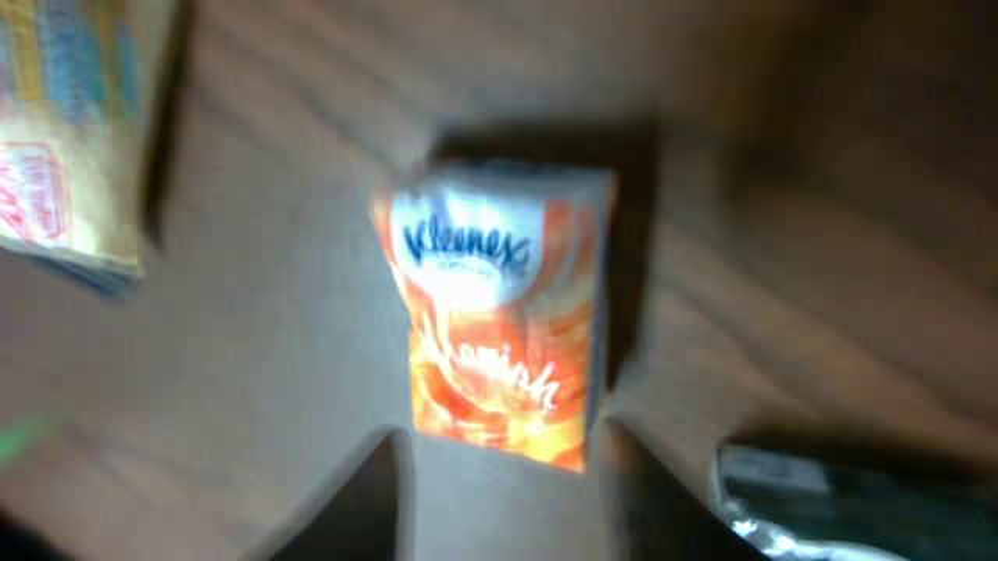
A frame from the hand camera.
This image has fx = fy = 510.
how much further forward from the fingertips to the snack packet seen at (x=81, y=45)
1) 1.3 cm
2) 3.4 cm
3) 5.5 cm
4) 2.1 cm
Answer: 3
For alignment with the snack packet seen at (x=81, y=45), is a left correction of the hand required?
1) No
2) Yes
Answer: 2
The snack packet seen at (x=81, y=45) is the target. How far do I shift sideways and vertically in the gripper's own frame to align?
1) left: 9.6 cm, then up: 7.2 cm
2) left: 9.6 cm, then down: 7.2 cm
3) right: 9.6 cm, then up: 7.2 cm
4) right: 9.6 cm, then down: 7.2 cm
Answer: 1
